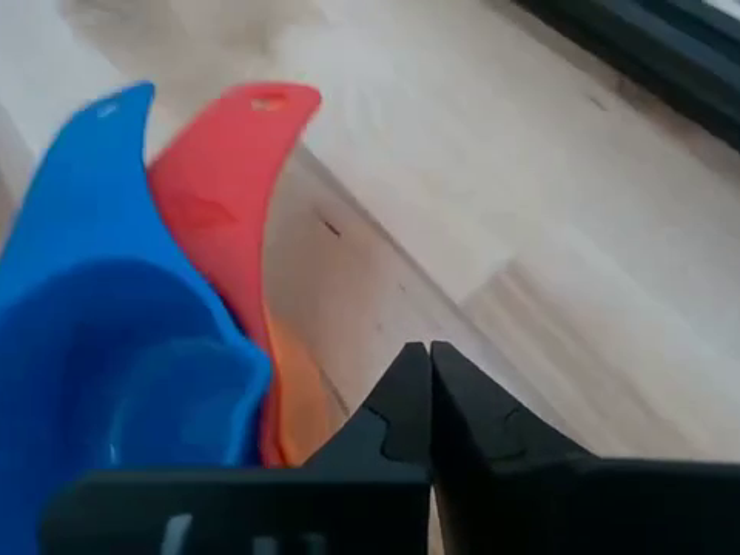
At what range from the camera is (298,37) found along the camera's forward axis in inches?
8.01

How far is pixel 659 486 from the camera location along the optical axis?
3.4 cm

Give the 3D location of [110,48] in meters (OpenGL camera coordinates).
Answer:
(-0.118, 0.104, -0.226)

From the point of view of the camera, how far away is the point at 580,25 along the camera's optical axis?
0.168 metres

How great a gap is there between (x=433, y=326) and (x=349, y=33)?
124 mm

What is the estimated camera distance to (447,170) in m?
0.168

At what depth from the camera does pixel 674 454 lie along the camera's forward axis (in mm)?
127

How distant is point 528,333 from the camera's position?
14.5cm

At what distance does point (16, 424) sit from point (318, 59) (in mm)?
158

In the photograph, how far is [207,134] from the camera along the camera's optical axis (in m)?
0.133

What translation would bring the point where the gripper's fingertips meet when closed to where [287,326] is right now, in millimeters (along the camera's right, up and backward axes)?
(-38, 4, -52)

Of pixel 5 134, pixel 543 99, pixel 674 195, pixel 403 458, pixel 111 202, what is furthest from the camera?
pixel 5 134

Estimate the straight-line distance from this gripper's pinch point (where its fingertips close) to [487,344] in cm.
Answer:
4.4

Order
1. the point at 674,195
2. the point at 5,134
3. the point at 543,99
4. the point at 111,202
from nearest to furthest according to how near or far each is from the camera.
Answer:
the point at 111,202, the point at 674,195, the point at 543,99, the point at 5,134

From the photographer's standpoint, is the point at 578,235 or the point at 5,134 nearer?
the point at 578,235

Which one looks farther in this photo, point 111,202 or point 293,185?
point 293,185

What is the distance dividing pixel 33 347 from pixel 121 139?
57mm

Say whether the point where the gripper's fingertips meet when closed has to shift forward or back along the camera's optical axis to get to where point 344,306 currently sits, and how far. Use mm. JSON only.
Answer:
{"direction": "forward", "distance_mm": 51}

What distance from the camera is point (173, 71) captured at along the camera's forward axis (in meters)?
0.212

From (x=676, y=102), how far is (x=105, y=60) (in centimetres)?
23.0

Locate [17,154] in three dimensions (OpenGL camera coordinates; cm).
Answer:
(-15.3, 5.3, -21.5)

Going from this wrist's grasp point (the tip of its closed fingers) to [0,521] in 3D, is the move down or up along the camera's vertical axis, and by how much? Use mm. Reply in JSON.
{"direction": "down", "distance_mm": 36}

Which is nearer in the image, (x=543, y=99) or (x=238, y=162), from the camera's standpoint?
(x=238, y=162)

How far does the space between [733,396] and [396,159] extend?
12.1 centimetres

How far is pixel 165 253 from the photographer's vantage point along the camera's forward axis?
110 millimetres

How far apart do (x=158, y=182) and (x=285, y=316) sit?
0.058 m

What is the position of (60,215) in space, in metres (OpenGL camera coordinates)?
(-0.076, 0.015, -0.122)
